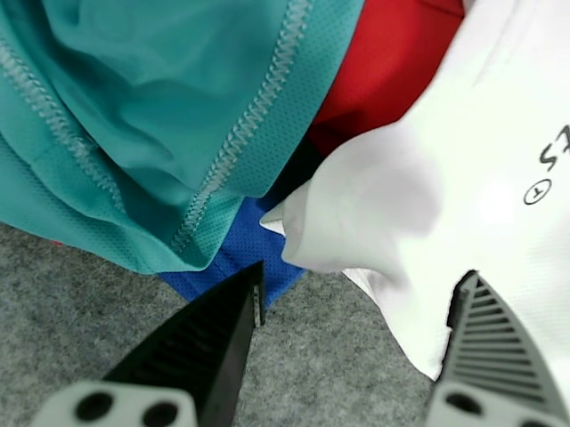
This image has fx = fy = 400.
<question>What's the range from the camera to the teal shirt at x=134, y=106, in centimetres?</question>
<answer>11.7 centimetres.</answer>
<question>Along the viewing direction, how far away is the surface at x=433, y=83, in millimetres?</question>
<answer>106 millimetres.</answer>
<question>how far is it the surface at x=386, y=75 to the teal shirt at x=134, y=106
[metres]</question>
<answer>0.071 metres.</answer>
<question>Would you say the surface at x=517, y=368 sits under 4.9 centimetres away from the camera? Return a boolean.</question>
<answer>False</answer>
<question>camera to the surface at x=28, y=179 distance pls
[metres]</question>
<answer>0.125 metres.</answer>
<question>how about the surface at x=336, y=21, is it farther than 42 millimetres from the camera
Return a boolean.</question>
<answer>True</answer>
